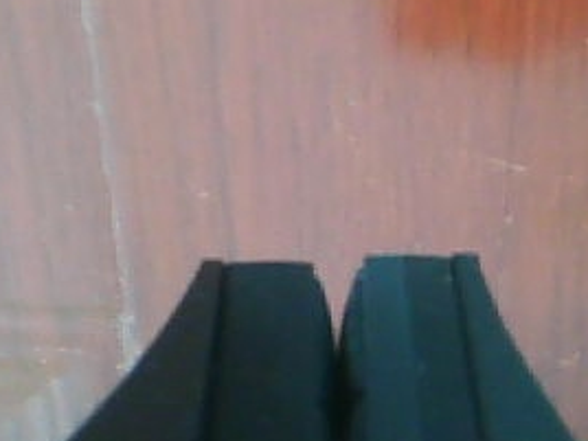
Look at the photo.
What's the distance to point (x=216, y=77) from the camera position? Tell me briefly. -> About 0.206 meters from the camera.
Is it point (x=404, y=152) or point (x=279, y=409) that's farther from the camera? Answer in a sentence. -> I think point (x=404, y=152).
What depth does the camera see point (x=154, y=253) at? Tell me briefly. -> Estimated at 0.232 meters.
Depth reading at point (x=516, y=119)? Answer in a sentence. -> It's about 0.201 meters away.
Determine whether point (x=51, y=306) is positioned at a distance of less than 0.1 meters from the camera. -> no
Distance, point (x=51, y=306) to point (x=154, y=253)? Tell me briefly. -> Around 0.028 meters.
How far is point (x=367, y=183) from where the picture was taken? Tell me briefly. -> Close to 0.213 meters.
